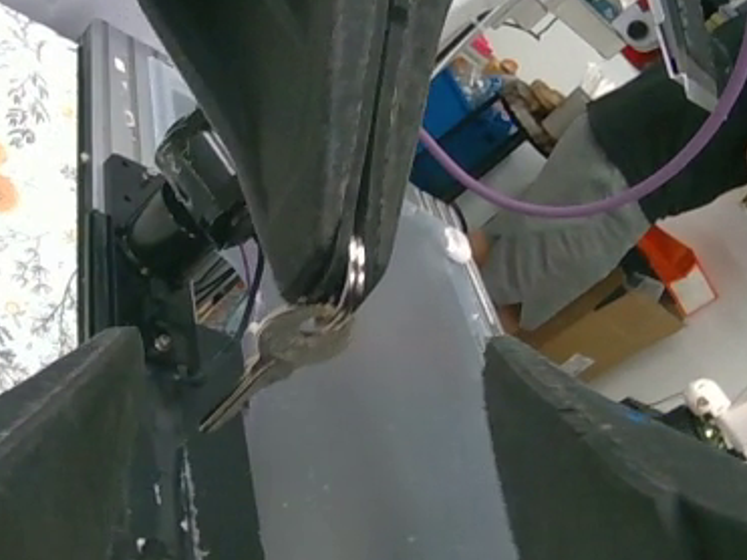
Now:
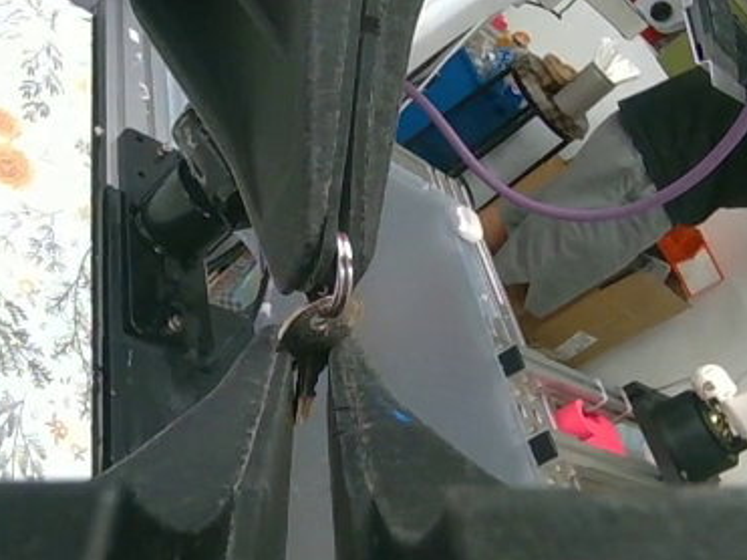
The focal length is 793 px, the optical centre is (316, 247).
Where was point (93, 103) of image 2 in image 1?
[79, 130]
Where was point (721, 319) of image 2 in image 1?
[717, 337]
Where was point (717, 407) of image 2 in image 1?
[712, 422]
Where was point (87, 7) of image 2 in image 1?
[73, 38]
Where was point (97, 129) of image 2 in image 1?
[83, 156]
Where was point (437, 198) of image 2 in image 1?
[426, 220]
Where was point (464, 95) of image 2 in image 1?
[454, 122]
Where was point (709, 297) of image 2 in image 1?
[704, 316]
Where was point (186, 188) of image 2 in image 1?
[171, 211]
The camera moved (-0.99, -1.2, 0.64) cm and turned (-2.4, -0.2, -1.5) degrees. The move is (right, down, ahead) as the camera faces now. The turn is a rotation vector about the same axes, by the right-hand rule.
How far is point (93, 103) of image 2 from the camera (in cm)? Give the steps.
In image 1: (79, 130)
Lens distortion: small
With the camera's turn undone = (79, 130) rotated by (2.4, 0.2, 1.5) degrees = (84, 90)
Parallax in y = 90 - 103 = -13 px
Pixels from centre = 90 - 247 = -157 px
Depth = (focal length × move down - pixels from centre × move ahead) / parallax = (793 × (-1.2) - (-157) × 0.64) / (-13) = (-951.6 - (-100.48)) / (-13) = -851.12 / (-13) = 65.5 cm
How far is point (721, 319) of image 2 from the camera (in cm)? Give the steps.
In image 1: (717, 337)
Lens distortion: small
With the camera's turn undone = (717, 337) rotated by (2.4, 0.2, 1.5) degrees = (717, 314)
Parallax in y = 314 - 319 = -5 px, too small to triangulate
Estimated depth ≈ 221.8 cm
